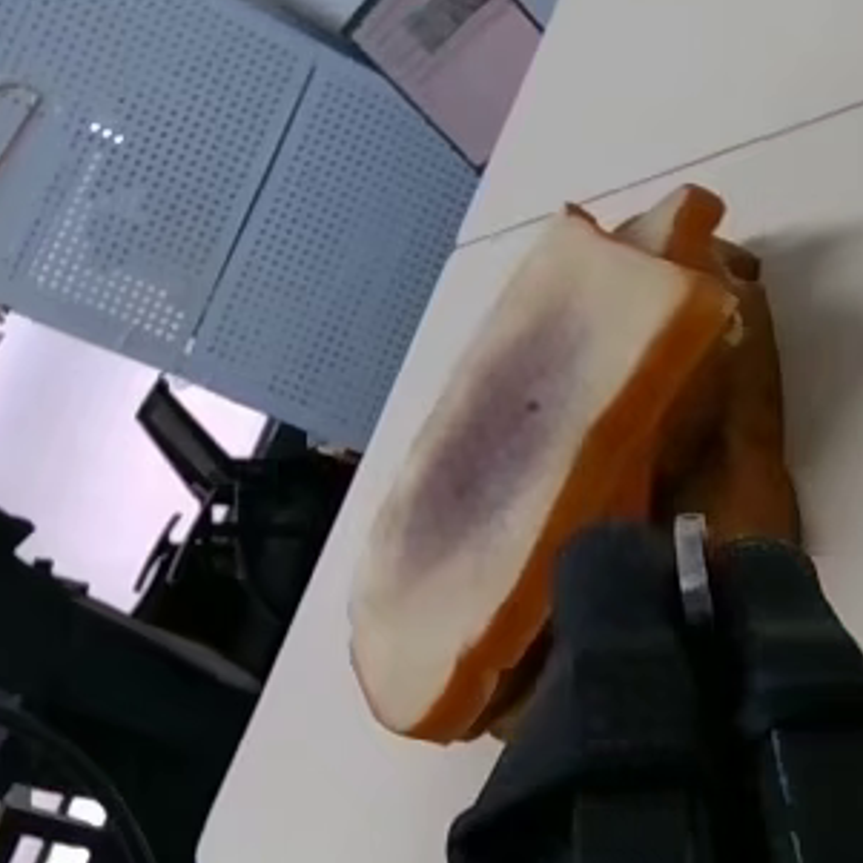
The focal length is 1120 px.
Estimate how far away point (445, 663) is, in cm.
27.1
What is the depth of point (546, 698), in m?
0.074
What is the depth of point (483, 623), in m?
0.262
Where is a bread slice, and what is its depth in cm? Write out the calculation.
Position in the image: (534, 451)
Endpoints: (388, 726), (655, 258)
Size in the image = sqrt((655 - 388)**2 + (726 - 258)**2) = 539 px
Physical size ~ 13.4 cm
Depth = focal length * physical size / size in the image = 1120 * 13.4 / 539 = 27.8 cm
